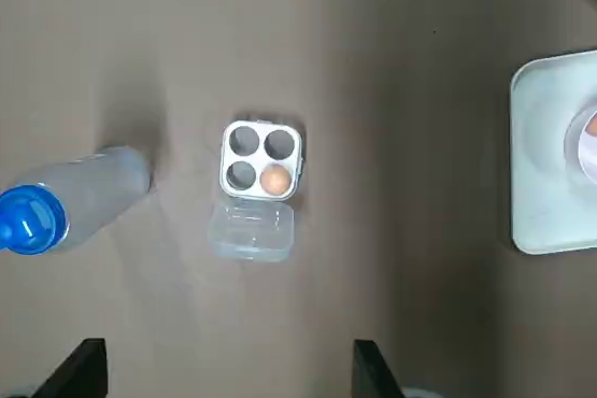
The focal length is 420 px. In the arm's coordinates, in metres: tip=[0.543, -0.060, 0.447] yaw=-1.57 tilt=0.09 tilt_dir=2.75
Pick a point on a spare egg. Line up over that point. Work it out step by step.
Spare egg: at (276, 178)
Spot straight below the gripper: (264, 183)
Gap right in the picture ≈ 0.016 m
Gap up in the picture ≈ 0.008 m
Picture right, in the arm's axes = (cos(yaw), sin(yaw)) = (cos(-1.57), sin(-1.57)) = (0.001, -1.000)
Picture up, in the arm's axes = (-sin(yaw), cos(yaw)) = (1.000, 0.001)
Move = gap right × picture right + gap up × picture up = 0.016 × (0.001, -1.000) + 0.008 × (1.000, 0.001) = (0.008, -0.016) m
Goal = tip + move = (0.543, -0.060) + (0.008, -0.016) = (0.551, -0.076) m
Length of the move = √(0.008² + (-0.016)²) = 0.018 m
Lined up before moving (within 0.02 m)? 0.018 < 0.02, so yes
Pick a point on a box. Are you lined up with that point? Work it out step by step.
Box: at (261, 130)
Spot straight below the gripper: (264, 183)
Gap right in the picture ≈ -0.004 m
Gap up in the picture ≈ 0.069 m
Picture right, in the arm's axes = (cos(yaw), sin(yaw)) = (cos(-1.57), sin(-1.57)) = (0.001, -1.000)
Picture up, in the arm's axes = (-sin(yaw), cos(yaw)) = (1.000, 0.001)
Move = gap right × picture right + gap up × picture up = -0.004 × (0.001, -1.000) + 0.069 × (1.000, 0.001) = (0.069, 0.004) m
Goal = tip + move = (0.543, -0.060) + (0.069, 0.004) = (0.612, -0.056) m
Length of the move = √(0.069² + 0.004²) = 0.069 m
Lined up (within 0.02 m)? 0.069 ≥ 0.02, so no
